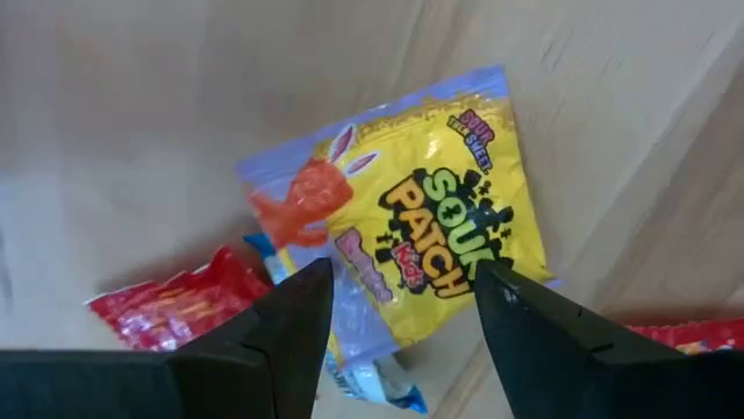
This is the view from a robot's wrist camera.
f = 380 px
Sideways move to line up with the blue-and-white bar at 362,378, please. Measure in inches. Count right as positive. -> -0.6
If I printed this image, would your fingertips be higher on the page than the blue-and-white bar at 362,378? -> yes
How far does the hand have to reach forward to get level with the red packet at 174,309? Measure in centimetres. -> 2.1
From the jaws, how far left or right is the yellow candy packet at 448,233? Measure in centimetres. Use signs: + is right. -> 1.1
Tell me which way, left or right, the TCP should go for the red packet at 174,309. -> left
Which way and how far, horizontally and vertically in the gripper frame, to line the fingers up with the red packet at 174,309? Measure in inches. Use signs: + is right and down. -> -3.3, 1.0
